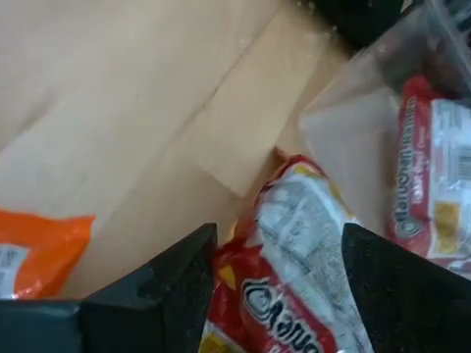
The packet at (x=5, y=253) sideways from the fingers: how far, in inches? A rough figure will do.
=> Left by 3 inches
